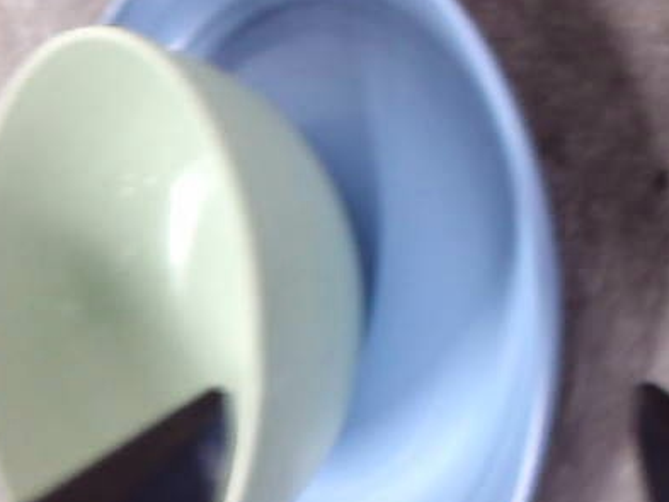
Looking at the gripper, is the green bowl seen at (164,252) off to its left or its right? Confirmed: left.
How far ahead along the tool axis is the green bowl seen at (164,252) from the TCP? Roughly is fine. I'd say 0.12 metres.
